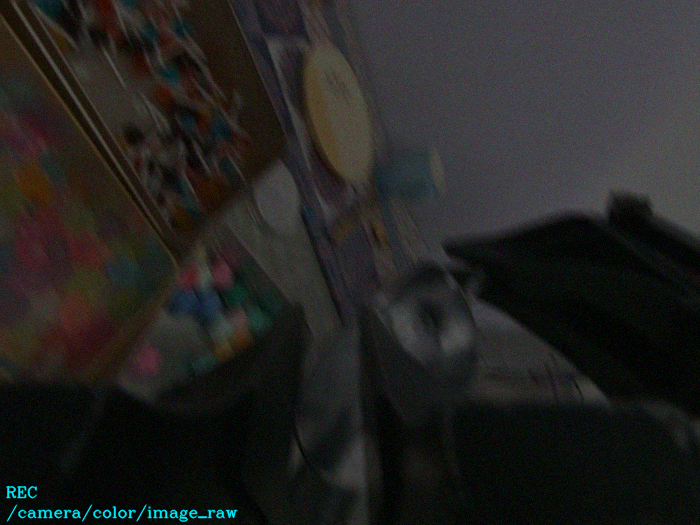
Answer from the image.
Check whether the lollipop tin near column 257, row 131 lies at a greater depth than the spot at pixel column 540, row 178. no
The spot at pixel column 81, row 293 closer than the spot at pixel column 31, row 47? no
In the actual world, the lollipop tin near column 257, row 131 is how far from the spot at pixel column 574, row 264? roughly 32.1 centimeters
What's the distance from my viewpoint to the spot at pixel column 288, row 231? roughly 47.9 centimeters
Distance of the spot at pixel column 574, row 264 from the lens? roughly 19.3 centimeters
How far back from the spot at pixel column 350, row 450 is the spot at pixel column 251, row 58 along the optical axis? roughly 23.7 centimeters
